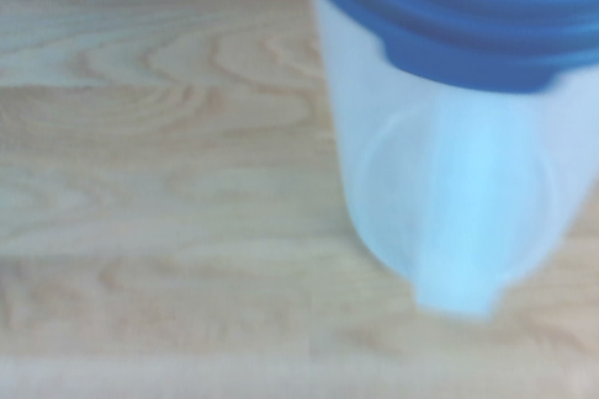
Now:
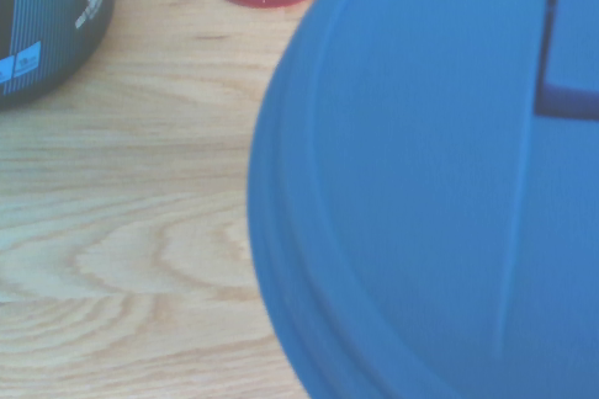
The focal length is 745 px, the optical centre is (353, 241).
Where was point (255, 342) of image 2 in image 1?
[285, 126]
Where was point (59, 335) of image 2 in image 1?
[135, 112]
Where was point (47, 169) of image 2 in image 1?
out of view
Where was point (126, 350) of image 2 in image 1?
[186, 126]
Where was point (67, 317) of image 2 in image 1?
[141, 99]
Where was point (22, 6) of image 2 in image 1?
out of view
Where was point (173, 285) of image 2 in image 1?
[223, 80]
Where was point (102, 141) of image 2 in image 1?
out of view
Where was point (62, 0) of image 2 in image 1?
out of view
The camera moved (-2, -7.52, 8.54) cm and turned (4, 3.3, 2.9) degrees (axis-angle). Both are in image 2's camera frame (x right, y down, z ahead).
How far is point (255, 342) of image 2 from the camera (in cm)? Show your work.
Same point in image 1: (285, 126)
Lens distortion: small
With the camera's turn undone = (285, 126) rotated by (-4, -3.3, -2.9) degrees = (238, 183)
Disparity in y = 183 - 342 = -159 px
Pixels from centre = 183 - 241 = -58 px
Depth = (focal length * move down - pixels from centre * move ahead) / disparity = (745 * (-7.52) - (-58) * 8.54) / (-159) = (-5602.4 - (-495.32)) / (-159) = -5107.08 / (-159) = 32.1 cm
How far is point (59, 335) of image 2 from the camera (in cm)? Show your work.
Same point in image 1: (135, 112)
Lens distortion: small
With the camera's turn undone = (135, 112) rotated by (-4, -3.3, -2.9) degrees = (85, 175)
Disparity in y = 175 - 335 = -160 px
Pixels from centre = 175 - 241 = -66 px
Depth = (focal length * move down - pixels from centre * move ahead) / disparity = (745 * (-7.52) - (-66) * 8.54) / (-160) = (-5602.4 - (-563.64)) / (-160) = -5038.76 / (-160) = 31.5 cm
